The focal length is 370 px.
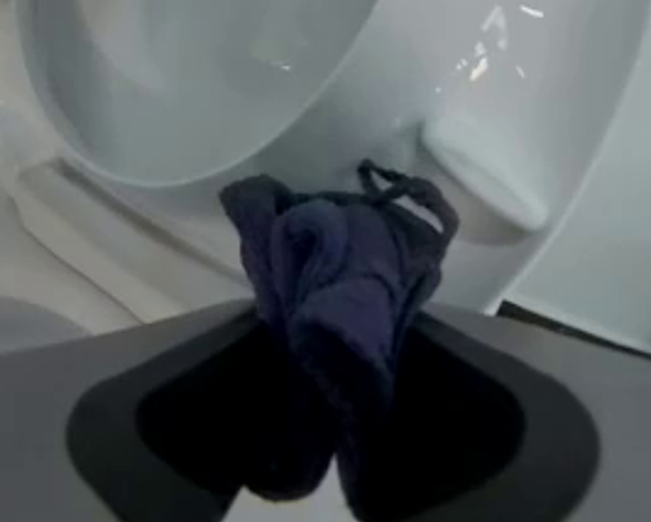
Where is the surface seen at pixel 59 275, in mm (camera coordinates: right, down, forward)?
(-136, 16, 177)

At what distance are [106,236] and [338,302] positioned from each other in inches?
5.93

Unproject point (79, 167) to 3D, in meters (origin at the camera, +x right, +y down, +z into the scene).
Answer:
(-0.156, -0.048, 0.207)

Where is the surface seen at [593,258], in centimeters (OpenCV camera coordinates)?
(41.0, 2.3, 51.7)

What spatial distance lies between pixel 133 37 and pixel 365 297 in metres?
0.20

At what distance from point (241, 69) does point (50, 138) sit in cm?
15.6

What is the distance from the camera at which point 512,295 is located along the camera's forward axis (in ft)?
2.12

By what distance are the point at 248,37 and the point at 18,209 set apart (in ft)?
0.54

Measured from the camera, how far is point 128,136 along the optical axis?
19.8cm

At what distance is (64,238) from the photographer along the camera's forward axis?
18.0 centimetres

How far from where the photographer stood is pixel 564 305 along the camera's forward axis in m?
0.60

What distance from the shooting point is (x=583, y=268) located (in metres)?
0.54

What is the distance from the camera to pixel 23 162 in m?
0.19

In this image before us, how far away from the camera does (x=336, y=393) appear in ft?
0.33

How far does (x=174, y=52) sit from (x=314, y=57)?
0.281 ft

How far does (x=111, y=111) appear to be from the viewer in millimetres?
197

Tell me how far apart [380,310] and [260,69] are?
129 mm

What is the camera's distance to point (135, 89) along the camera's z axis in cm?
18.9
